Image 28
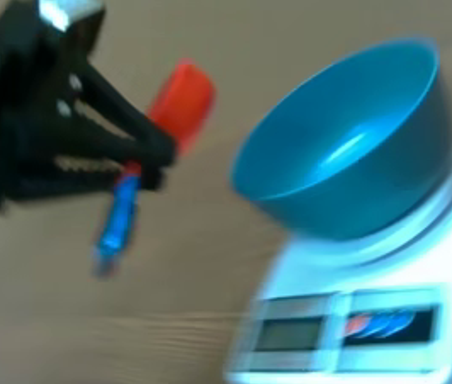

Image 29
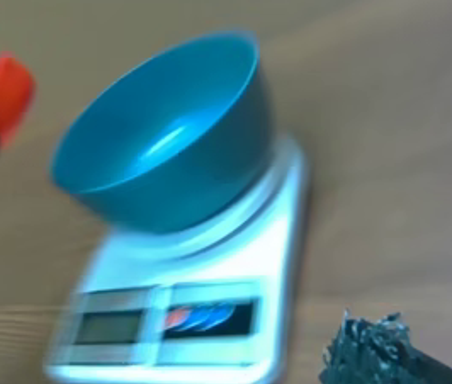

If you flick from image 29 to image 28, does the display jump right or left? Right
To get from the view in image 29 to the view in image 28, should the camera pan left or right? Left
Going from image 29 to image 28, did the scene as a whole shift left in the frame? No
